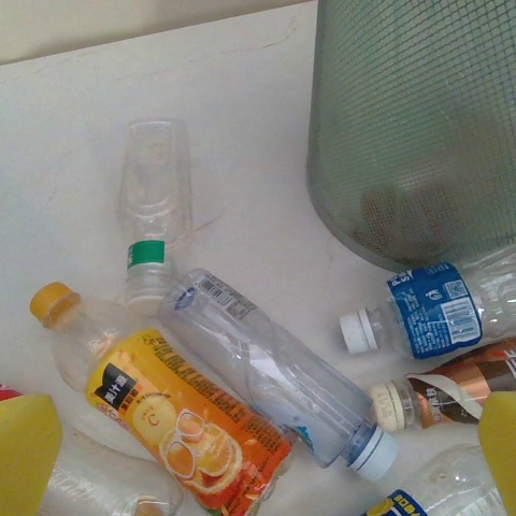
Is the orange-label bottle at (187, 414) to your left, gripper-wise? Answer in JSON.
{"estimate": true}
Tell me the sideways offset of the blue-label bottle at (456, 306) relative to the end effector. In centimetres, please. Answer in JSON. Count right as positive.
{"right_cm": 12.4}
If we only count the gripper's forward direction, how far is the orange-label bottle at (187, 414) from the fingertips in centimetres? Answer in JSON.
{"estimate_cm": 11.3}
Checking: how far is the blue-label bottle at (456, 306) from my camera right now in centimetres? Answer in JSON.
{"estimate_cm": 27.6}
